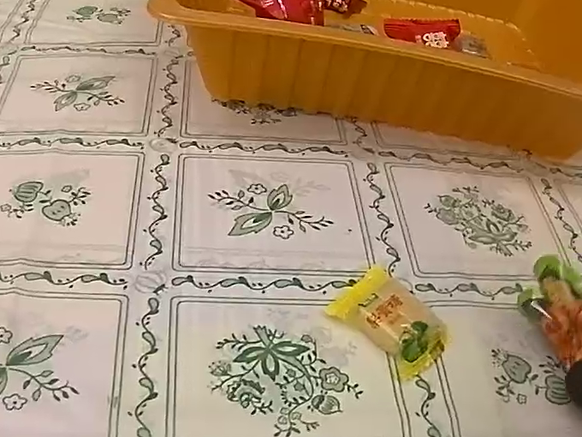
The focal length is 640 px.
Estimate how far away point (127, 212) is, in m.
0.269
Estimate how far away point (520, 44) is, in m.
0.410
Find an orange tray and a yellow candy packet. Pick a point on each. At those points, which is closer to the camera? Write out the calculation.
Orange tray: at (267, 58), depth ≈ 28.9 cm
Yellow candy packet: at (377, 306), depth ≈ 23.8 cm
Depths: 23.8 < 28.9
Closer to the camera: yellow candy packet
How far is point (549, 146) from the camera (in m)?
0.324
